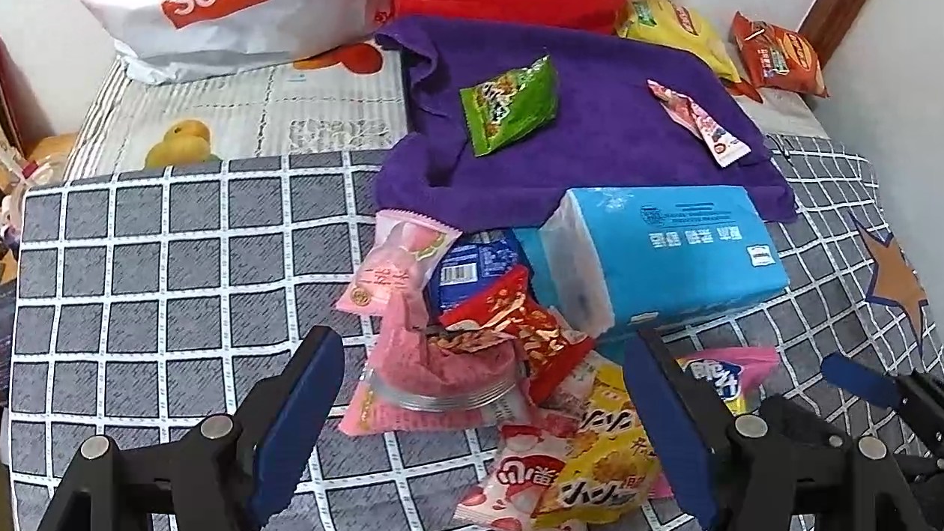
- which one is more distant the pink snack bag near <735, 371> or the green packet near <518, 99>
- The green packet
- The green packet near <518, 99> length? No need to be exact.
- Approx. 7 cm
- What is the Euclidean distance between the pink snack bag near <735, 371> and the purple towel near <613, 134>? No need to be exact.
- Approx. 24 cm
